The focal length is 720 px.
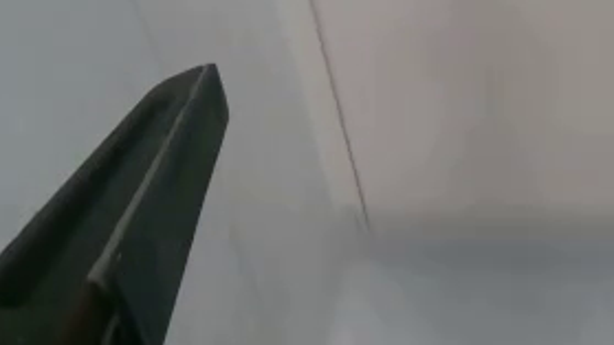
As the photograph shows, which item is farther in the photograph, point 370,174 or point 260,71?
point 370,174

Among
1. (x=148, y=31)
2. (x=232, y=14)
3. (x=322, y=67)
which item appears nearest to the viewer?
(x=148, y=31)

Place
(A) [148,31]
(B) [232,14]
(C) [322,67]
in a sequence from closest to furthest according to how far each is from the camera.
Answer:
(A) [148,31] → (B) [232,14] → (C) [322,67]

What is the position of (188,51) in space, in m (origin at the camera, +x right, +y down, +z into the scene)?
(-0.095, -0.101, 0.613)

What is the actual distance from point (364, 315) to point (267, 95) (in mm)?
362

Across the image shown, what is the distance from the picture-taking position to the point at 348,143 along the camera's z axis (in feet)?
2.720

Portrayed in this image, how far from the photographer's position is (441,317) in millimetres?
922

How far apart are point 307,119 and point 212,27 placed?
199 millimetres

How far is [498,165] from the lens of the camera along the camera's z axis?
0.792m

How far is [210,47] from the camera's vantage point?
640mm

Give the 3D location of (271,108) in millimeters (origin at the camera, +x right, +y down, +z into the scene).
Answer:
(-32, -65, 741)

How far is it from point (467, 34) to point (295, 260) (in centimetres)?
31.6

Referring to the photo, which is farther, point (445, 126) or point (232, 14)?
point (445, 126)

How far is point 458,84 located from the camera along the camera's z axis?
731mm

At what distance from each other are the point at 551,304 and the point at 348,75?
0.404 meters

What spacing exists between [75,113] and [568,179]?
1.708 feet

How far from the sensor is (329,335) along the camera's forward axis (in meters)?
0.903

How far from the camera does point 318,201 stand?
0.857 m

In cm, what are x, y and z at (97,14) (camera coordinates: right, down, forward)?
(-14.3, -11.2, 52.7)

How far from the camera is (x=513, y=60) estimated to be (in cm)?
69.1

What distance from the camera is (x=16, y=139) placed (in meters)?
0.474

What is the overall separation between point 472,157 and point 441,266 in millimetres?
238
